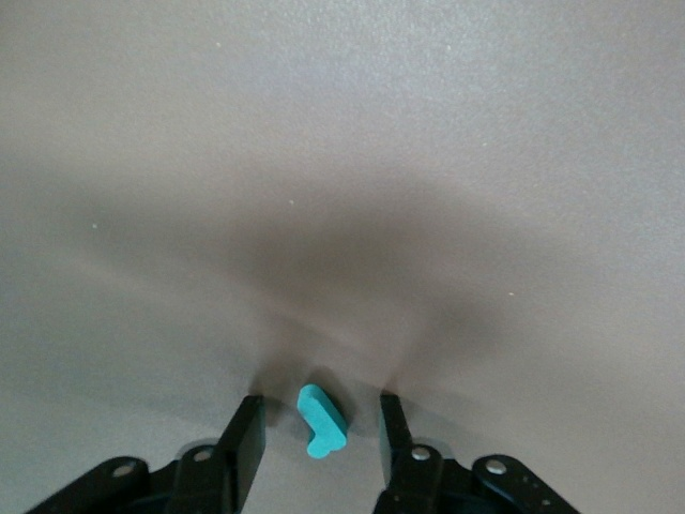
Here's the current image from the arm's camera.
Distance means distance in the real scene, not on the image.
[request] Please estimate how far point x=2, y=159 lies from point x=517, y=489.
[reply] 17.7 centimeters
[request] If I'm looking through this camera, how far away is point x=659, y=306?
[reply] 13.7 centimeters
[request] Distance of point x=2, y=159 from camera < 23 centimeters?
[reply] yep
